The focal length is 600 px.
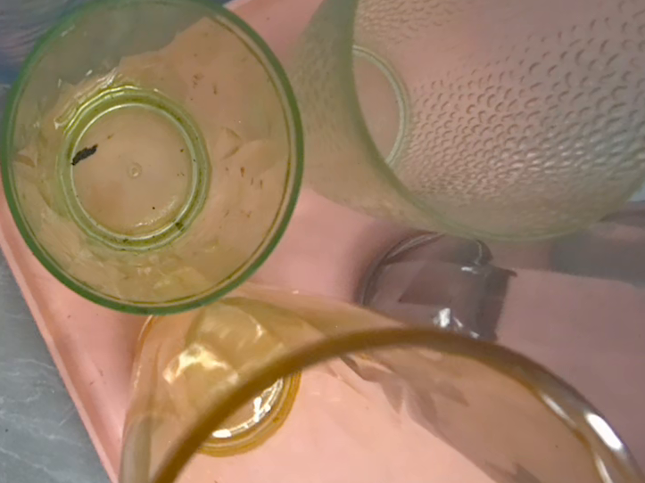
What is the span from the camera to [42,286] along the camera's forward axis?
0.199m

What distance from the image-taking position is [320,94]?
0.479ft

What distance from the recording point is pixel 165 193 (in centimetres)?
21.1

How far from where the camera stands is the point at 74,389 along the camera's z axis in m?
0.197

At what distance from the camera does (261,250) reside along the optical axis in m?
0.150

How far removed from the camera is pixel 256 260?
0.490 ft

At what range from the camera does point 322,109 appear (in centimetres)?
14.6

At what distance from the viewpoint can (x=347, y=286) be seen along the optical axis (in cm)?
24.3
